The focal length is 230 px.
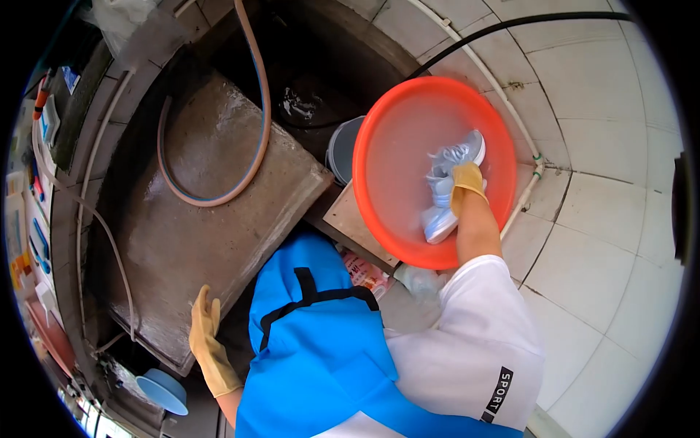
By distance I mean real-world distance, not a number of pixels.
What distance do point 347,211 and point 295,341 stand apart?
19.33 inches

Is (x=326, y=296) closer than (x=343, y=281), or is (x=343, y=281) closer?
(x=326, y=296)

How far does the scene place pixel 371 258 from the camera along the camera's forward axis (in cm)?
75.1

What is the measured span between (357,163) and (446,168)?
29.7 centimetres

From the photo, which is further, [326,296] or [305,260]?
[305,260]

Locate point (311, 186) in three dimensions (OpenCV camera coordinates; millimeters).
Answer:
(-94, -60, 567)

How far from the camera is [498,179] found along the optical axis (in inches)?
24.16

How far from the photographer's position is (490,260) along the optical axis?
0.801 feet

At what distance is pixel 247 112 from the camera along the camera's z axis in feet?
1.661

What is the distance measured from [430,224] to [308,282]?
0.396 m

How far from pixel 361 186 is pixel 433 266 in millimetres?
307

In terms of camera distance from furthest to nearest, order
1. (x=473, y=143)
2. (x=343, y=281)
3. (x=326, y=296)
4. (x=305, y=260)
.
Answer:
(x=473, y=143), (x=305, y=260), (x=343, y=281), (x=326, y=296)

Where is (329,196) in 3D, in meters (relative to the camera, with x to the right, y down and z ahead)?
(-0.057, -0.041, 0.679)

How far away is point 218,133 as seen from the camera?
0.497m

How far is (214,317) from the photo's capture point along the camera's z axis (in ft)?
1.275

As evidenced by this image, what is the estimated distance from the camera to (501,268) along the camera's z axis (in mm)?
222

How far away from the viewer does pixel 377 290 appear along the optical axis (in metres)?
0.902

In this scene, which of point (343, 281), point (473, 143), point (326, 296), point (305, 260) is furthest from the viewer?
point (473, 143)

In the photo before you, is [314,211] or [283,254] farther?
[314,211]

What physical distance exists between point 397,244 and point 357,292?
171mm

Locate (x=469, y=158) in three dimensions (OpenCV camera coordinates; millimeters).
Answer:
(363, -153, 588)

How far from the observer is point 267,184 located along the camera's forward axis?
0.549 m

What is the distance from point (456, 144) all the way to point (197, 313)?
82.4 cm
